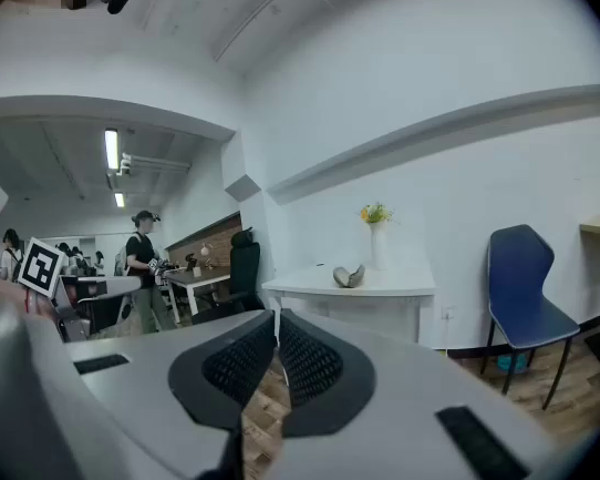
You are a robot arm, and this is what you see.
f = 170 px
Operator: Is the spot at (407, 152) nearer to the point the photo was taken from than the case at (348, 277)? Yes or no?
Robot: no
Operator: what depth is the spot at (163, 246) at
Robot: approx. 468.7 centimeters
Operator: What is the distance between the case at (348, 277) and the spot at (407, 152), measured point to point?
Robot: approx. 90.2 centimeters
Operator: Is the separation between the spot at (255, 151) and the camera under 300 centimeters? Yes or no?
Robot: yes
